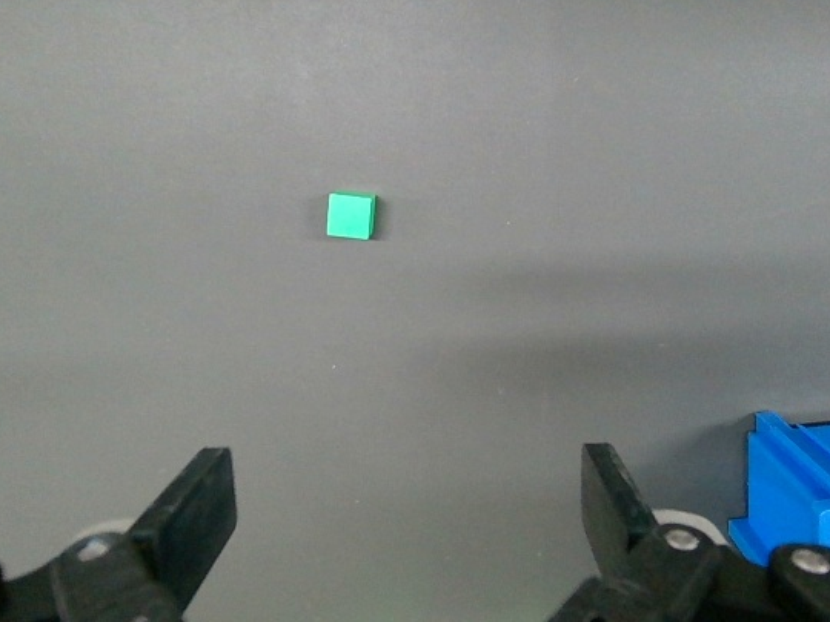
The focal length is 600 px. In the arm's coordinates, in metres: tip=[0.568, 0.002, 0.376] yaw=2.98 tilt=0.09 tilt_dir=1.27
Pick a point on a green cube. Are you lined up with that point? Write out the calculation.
Green cube: at (352, 208)
Going straight down, the gripper lands at: (441, 252)
Offset right in the picture ≈ -0.075 m
Offset up in the picture ≈ 0.044 m
Picture right, in the arm's axes = (cos(yaw), sin(yaw)) = (cos(2.98), sin(2.98)) = (-0.987, 0.161)
Picture up, in the arm's axes = (-sin(yaw), cos(yaw)) = (-0.161, -0.987)
Move = offset right * picture right + offset up * picture up = -0.075 * (-0.987, 0.161) + 0.044 * (-0.161, -0.987) = (0.067, -0.056) m
Target = tip + move = (0.568, 0.002) + (0.067, -0.056) = (0.635, -0.054) m
Length of the move = sqrt(0.067^2 + (-0.056)^2) = 0.087 m
Lined up (within 0.02 m)? 0.087 >= 0.02, so no
